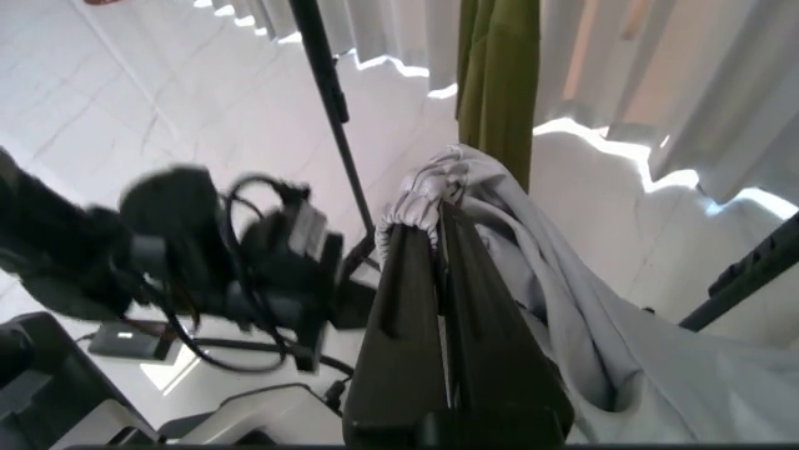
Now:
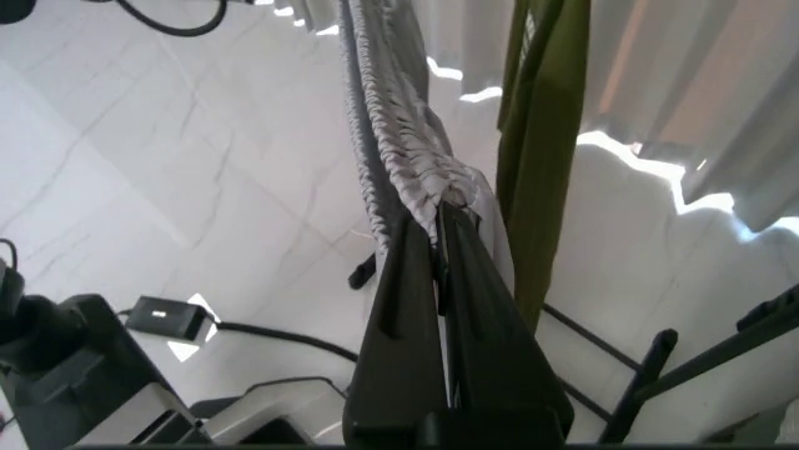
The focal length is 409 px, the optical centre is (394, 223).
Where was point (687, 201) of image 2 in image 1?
[654, 179]
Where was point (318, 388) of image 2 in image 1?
[297, 395]
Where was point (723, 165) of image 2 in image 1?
[685, 140]
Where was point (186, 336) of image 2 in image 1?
[155, 357]
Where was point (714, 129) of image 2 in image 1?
[674, 107]
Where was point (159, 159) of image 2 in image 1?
[120, 176]
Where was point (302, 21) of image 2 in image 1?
[264, 30]
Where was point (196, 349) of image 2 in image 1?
[169, 370]
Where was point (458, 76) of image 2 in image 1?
[425, 74]
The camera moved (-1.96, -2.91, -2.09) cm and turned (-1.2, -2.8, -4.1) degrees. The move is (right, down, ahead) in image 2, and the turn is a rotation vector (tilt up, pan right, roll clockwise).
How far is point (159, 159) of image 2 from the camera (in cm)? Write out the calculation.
In image 1: (120, 176)
Lens distortion: small
Without the rotation = (120, 176) rotated by (1.2, 2.8, 4.1) degrees = (151, 151)
Shift in x = 151 - 159 = -8 px, too small to triangulate
Depth by eye ≈ 163.0 cm
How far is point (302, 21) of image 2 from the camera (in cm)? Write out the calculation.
In image 1: (264, 30)
Lens distortion: small
Without the rotation = (264, 30) rotated by (1.2, 2.8, 4.1) degrees = (299, 14)
Shift in y = 14 - 21 = -7 px, too small to triangulate
Depth by eye ≈ 209.0 cm
